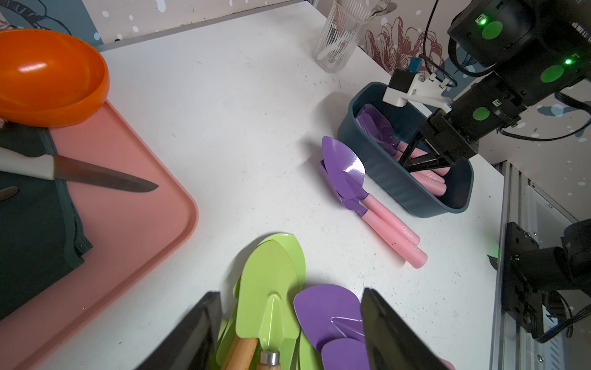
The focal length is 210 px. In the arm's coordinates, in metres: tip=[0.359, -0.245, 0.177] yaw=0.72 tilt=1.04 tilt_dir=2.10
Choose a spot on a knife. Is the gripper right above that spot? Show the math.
Knife: pixel (50, 167)
Spot straight below the gripper: (249, 306)
Error right in the picture ≈ -0.214 m
Error up in the picture ≈ 0.115 m
Picture right, in the arm's axes = (cos(yaw), sin(yaw)) = (cos(0.72), sin(0.72)) = (0.752, 0.659)
Picture up, in the arm's axes = (-sin(yaw), cos(yaw)) = (-0.659, 0.752)
Move = error right × picture right + error up × picture up = -0.214 × (0.752, 0.659) + 0.115 × (-0.659, 0.752) = (-0.237, -0.055) m
Goal = tip + move = (0.359, -0.245) + (-0.237, -0.055) = (0.122, -0.300) m
Distance to move = √((-0.237)² + (-0.055)²) = 0.243 m
Lined up (within 0.02 m)? 0.243 ≥ 0.02, so no
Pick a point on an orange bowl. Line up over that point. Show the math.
Orange bowl: pixel (54, 72)
Spot straight below the gripper: (249, 306)
Error right in the picture ≈ -0.249 m
Error up in the picture ≈ 0.217 m
Picture right, in the arm's axes = (cos(yaw), sin(yaw)) = (cos(0.72), sin(0.72)) = (0.752, 0.659)
Picture up, in the arm's axes = (-sin(yaw), cos(yaw)) = (-0.659, 0.752)
Move = error right × picture right + error up × picture up = -0.249 × (0.752, 0.659) + 0.217 × (-0.659, 0.752) = (-0.330, -0.001) m
Goal = tip + move = (0.359, -0.245) + (-0.330, -0.001) = (0.029, -0.246) m
Distance to move = √((-0.330)² + (-0.001)²) = 0.330 m
Lined up already (within 0.02 m)? 0.330 ≥ 0.02, so no
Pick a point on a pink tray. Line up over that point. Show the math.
Pink tray: pixel (136, 225)
Spot straight below the gripper: (249, 306)
Error right in the picture ≈ -0.127 m
Error up in the picture ≈ 0.072 m
Picture right, in the arm's axes = (cos(yaw), sin(yaw)) = (cos(0.72), sin(0.72)) = (0.752, 0.659)
Picture up, in the arm's axes = (-sin(yaw), cos(yaw)) = (-0.659, 0.752)
Move = error right × picture right + error up × picture up = -0.127 × (0.752, 0.659) + 0.072 × (-0.659, 0.752) = (-0.143, -0.030) m
Goal = tip + move = (0.359, -0.245) + (-0.143, -0.030) = (0.216, -0.275) m
Distance to move = √((-0.143)² + (-0.030)²) = 0.146 m
Lined up already (within 0.02 m)? 0.146 ≥ 0.02, so no
